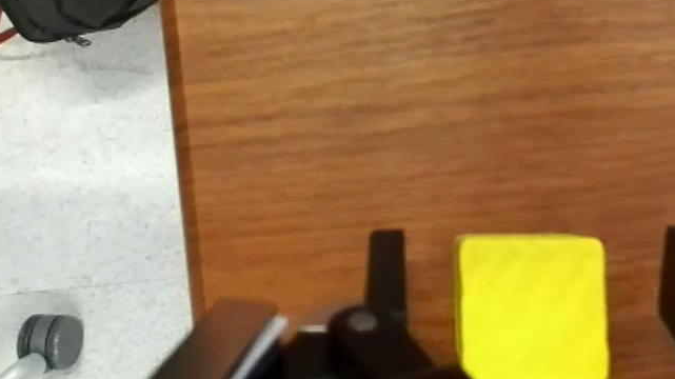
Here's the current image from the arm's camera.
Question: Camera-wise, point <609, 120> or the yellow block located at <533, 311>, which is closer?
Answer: the yellow block located at <533, 311>

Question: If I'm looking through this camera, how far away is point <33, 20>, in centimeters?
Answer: 79.8 centimeters

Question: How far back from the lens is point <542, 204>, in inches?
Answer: 7.4 inches

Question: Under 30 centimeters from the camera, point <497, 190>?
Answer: yep

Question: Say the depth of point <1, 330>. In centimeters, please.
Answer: 100.2 centimeters

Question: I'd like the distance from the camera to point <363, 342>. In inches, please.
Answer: 4.6 inches

